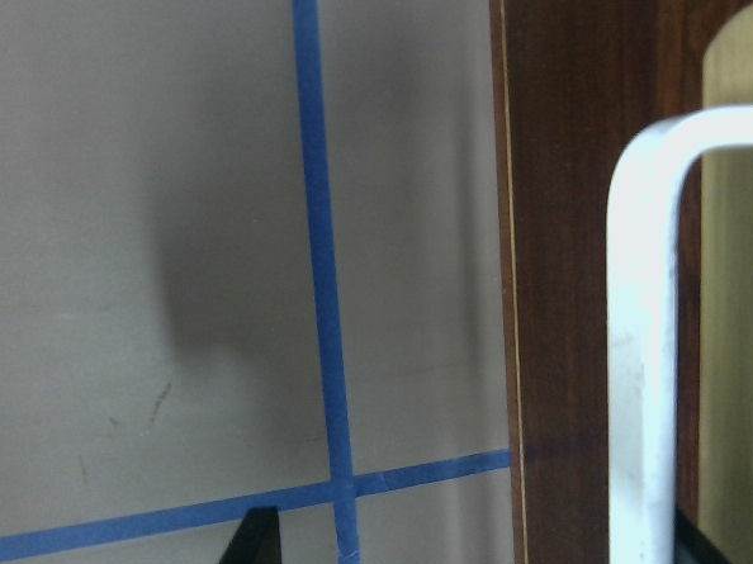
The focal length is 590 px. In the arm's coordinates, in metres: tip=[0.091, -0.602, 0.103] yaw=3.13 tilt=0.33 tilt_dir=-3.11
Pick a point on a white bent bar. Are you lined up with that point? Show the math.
White bent bar: pixel (652, 167)
Going straight down, the gripper lands at: (361, 415)
Gap right in the image ≈ 0.026 m
Gap up in the image ≈ 0.088 m
Image right, in the arm's axes = (cos(yaw), sin(yaw)) = (cos(3.13), sin(3.13)) = (-1.000, 0.012)
Image up, in the arm's axes = (-sin(yaw), cos(yaw)) = (-0.012, -1.000)
Move = gap right · image right + gap up · image up = 0.026 · (-1.000, 0.012) + 0.088 · (-0.012, -1.000) = (-0.027, -0.088) m
Target = tip + move = (0.091, -0.602) + (-0.027, -0.088) = (0.064, -0.690) m
Distance to move = √((-0.027)² + (-0.088)²) = 0.092 m
Lined up (within 0.02 m)? 0.092 ≥ 0.02, so no
